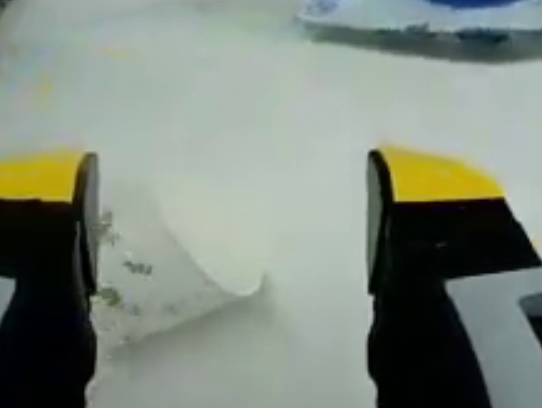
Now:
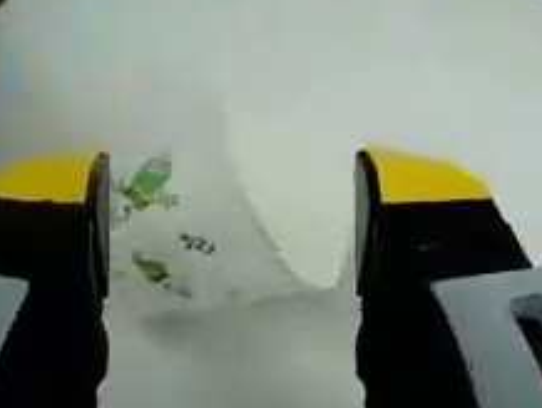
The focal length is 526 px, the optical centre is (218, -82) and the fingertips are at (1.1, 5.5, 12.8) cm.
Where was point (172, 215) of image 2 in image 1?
[117, 248]
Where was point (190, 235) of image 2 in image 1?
[132, 262]
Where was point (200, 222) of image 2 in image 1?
[139, 253]
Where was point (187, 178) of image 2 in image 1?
[127, 225]
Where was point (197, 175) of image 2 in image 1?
[135, 224]
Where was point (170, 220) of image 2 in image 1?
[115, 252]
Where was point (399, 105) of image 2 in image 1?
[294, 170]
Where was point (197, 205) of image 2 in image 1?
[136, 243]
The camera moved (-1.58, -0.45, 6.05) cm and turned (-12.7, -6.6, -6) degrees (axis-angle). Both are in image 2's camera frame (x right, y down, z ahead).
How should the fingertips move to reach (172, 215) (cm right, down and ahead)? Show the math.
Same point in image 1: (117, 248)
Lens distortion: too large to triangulate
Depth ≈ 14.1 cm
Right of the camera ≈ -1.4 cm
Down from the camera ≈ 9.0 cm
Offset = (right, down, depth) - fingertips = (-1.4, 9.0, 14.1) - (1.1, 5.5, 12.8) = (-2.5, 3.5, 1.3) cm
If I closed now, would that point be between the fingertips? no
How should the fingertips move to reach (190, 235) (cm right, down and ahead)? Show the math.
Same point in image 1: (132, 262)
Lens distortion: too large to triangulate
Depth ≈ 13.6 cm
Right of the camera ≈ -0.9 cm
Down from the camera ≈ 9.5 cm
Offset = (right, down, depth) - fingertips = (-0.9, 9.5, 13.6) - (1.1, 5.5, 12.8) = (-2.0, 4.0, 0.8) cm
If I closed now, would that point be between the fingertips? no
